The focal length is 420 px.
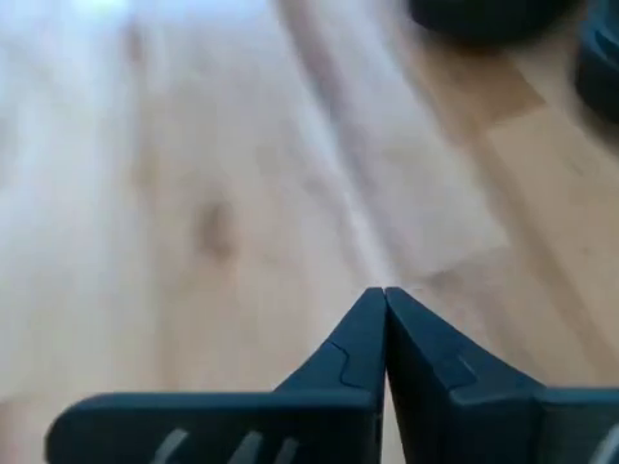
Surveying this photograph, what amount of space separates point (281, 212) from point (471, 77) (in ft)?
0.330

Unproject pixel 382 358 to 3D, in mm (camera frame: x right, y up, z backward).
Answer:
(12, -21, -68)

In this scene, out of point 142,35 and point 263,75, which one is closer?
point 263,75

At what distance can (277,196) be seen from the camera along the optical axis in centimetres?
18.0

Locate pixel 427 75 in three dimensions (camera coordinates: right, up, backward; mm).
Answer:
(54, 71, -185)

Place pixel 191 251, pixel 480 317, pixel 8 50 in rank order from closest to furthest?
pixel 480 317 → pixel 191 251 → pixel 8 50

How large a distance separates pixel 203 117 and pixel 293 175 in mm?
69

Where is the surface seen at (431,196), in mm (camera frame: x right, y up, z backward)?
(47, 13, -156)

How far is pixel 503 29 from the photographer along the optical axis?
0.554 feet

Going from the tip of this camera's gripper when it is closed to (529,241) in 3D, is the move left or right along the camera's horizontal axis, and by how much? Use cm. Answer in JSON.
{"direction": "right", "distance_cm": 5.4}

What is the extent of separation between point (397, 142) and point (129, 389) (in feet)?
0.464

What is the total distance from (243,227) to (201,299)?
0.033m

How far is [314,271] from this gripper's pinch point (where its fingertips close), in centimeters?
5.4

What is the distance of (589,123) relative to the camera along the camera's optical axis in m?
0.149

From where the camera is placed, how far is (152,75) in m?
0.254

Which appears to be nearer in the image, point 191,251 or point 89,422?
point 89,422

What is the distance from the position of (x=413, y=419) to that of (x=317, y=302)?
7.9 cm

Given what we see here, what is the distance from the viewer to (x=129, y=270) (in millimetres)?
188

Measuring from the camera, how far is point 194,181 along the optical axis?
201 millimetres

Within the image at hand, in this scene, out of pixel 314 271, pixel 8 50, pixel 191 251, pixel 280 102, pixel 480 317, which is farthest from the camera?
pixel 8 50

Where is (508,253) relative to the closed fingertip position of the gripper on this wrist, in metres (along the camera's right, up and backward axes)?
(0.047, 0.012, -0.029)

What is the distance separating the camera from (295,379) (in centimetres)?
6.2

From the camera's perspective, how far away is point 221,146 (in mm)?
206

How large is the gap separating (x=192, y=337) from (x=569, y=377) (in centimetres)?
12.8

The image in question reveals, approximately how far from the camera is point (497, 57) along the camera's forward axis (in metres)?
0.178

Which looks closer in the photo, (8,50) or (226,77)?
(226,77)

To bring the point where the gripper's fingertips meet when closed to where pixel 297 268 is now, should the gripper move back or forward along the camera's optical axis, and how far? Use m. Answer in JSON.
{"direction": "forward", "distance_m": 0.053}
